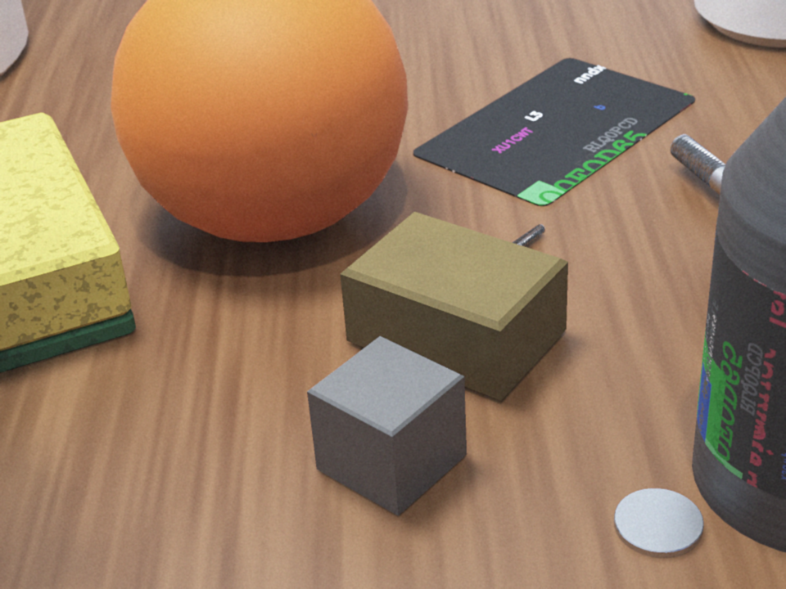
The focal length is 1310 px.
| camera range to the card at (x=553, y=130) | 426 millimetres |
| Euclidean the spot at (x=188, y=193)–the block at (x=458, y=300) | 83 millimetres |
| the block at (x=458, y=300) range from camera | 314 millimetres |
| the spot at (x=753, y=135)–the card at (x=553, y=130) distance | 176 millimetres |
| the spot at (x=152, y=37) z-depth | 344 millimetres |
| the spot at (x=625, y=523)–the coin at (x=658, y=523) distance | 7 millimetres |
